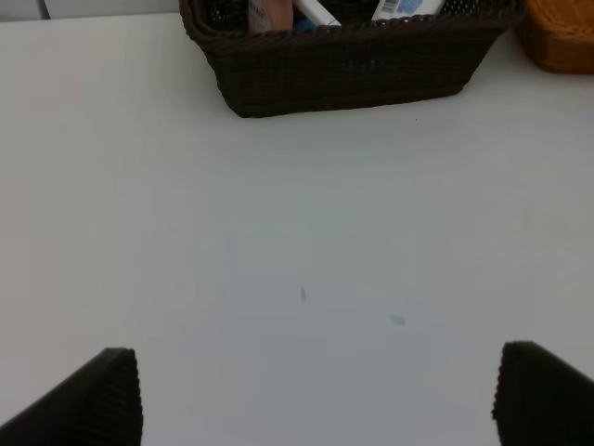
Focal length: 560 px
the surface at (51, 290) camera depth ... 38.7 cm.
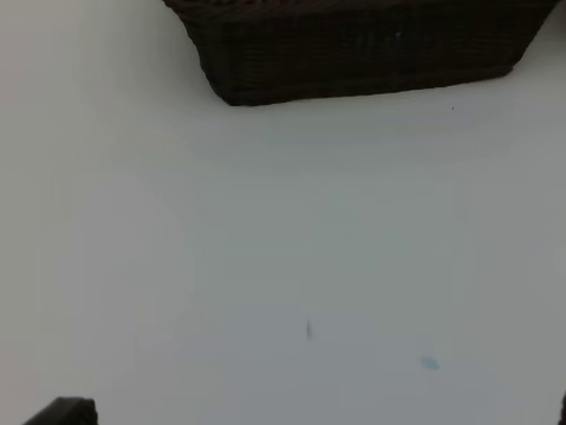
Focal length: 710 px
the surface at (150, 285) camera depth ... 40.7 cm.
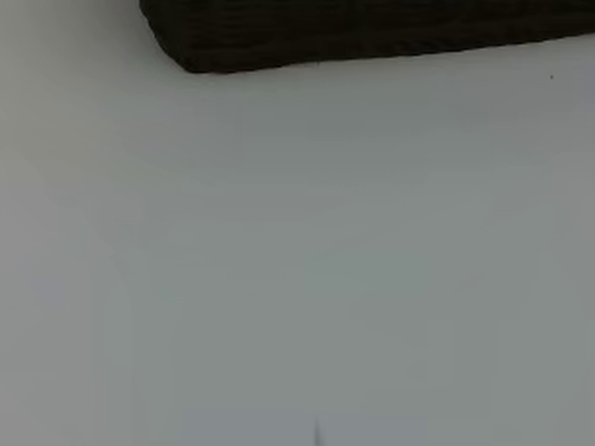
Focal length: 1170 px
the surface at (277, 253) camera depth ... 47.5 cm.
